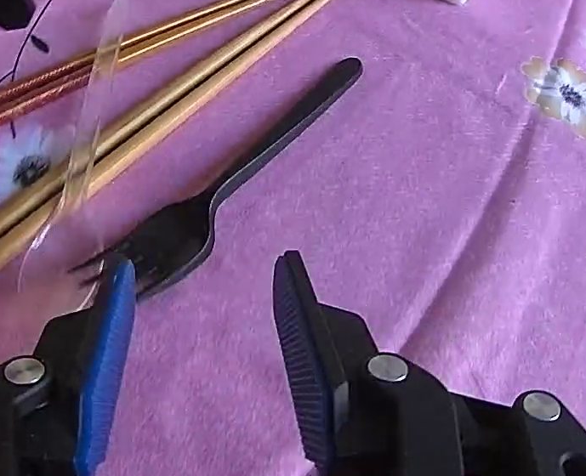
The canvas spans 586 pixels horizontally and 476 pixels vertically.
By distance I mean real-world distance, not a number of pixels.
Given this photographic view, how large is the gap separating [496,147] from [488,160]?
10mm

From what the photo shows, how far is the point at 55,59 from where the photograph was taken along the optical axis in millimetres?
224

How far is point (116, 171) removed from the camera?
190mm

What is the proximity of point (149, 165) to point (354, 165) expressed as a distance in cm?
8.1

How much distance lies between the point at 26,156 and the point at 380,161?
144 mm

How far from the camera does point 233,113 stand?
0.216 meters

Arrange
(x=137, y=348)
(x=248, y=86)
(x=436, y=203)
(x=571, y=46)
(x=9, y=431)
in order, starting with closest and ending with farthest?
(x=9, y=431)
(x=137, y=348)
(x=436, y=203)
(x=248, y=86)
(x=571, y=46)

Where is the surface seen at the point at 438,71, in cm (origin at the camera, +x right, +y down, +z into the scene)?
(7.6, -8.0, 24.9)

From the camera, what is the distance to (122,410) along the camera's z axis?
14.5cm

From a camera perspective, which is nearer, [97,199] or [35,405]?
[35,405]

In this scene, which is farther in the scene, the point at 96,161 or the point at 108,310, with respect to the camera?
the point at 96,161

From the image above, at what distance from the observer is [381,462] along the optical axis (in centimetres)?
7.5

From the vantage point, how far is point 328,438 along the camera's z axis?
78 mm

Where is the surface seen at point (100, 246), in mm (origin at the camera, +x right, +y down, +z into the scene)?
(-66, 4, 173)

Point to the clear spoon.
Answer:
[91, 96]

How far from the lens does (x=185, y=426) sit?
14.5cm

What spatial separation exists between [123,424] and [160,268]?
0.053 meters

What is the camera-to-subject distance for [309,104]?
0.719 ft
